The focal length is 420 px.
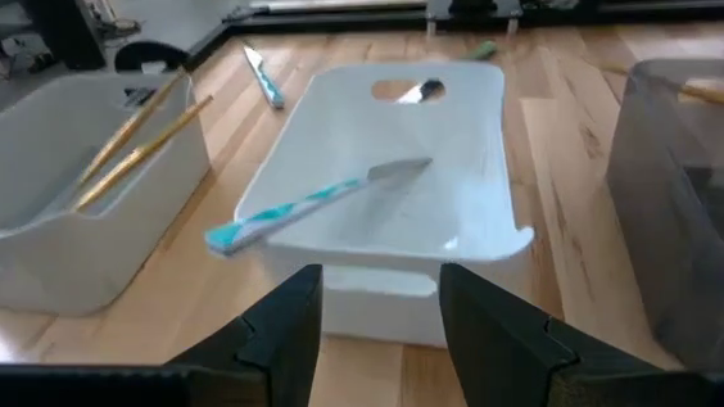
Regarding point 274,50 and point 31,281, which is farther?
point 274,50

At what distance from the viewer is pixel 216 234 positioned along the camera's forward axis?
0.17 metres

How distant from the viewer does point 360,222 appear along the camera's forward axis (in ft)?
1.00

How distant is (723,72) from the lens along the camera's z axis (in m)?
0.28

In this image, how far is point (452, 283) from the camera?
0.09 metres

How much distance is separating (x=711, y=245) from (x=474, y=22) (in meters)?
0.48

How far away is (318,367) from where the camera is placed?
0.22 meters

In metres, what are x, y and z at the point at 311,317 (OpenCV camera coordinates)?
(-0.010, 0.023, 0.083)

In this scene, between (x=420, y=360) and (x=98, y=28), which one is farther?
(x=98, y=28)

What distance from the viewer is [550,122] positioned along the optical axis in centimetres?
39.3

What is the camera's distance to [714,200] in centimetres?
29.7

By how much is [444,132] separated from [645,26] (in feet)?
1.30

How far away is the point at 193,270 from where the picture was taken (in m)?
0.28

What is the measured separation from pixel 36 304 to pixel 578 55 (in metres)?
0.57

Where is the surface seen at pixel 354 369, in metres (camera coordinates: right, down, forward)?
(-0.004, 0.089, 0.221)

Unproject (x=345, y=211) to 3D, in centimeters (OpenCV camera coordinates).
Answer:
(-1.2, 0.6, 31.7)

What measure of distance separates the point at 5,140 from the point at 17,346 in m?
0.17

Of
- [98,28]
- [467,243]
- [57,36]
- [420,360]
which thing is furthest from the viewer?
[98,28]

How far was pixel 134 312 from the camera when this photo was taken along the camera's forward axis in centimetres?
26.0

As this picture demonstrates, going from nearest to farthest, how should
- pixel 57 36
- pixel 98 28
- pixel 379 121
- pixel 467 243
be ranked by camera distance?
1. pixel 467 243
2. pixel 379 121
3. pixel 57 36
4. pixel 98 28

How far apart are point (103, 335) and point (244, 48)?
0.48m

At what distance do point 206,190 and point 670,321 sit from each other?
331 mm

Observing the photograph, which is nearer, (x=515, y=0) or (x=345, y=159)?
(x=345, y=159)
